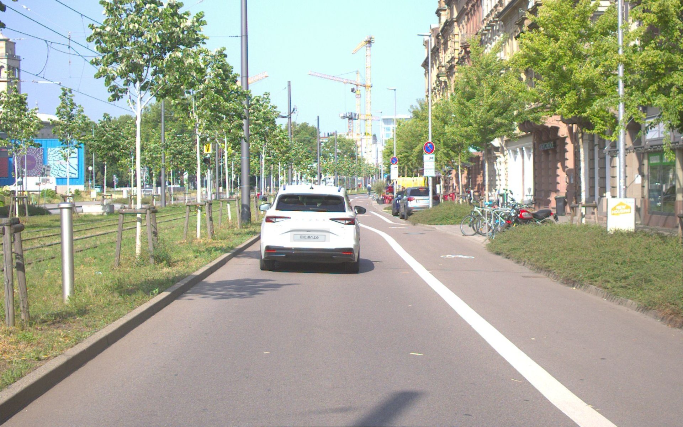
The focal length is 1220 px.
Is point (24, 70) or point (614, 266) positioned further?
point (24, 70)

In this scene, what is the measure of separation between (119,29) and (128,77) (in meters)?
0.87

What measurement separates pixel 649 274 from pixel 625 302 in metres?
0.74

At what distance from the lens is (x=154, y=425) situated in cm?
767

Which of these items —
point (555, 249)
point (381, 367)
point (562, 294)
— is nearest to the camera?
point (381, 367)

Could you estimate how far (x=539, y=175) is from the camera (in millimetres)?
70034

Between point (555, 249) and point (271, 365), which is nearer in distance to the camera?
point (271, 365)

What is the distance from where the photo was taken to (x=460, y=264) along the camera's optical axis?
81.7 feet

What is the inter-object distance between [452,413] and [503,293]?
1032 cm

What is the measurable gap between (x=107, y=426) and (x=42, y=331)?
4035mm

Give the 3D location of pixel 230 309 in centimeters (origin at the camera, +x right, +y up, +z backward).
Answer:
(-134, -122, -1499)

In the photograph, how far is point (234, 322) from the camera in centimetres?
1367

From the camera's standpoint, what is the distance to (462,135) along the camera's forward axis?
6105cm

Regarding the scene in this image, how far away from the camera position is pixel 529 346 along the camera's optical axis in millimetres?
12121

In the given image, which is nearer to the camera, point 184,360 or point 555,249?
point 184,360

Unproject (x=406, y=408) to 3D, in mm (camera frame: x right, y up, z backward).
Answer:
(469, -1380, -8488)

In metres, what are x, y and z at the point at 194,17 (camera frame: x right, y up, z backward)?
(-2.57, 3.40, -21.71)

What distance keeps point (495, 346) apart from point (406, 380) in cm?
248

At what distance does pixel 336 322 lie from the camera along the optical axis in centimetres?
1385

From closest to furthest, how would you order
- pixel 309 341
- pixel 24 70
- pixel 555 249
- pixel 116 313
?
pixel 309 341, pixel 116 313, pixel 555 249, pixel 24 70

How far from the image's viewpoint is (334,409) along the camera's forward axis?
334 inches

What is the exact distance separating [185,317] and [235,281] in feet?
17.0

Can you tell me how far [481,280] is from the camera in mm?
20838
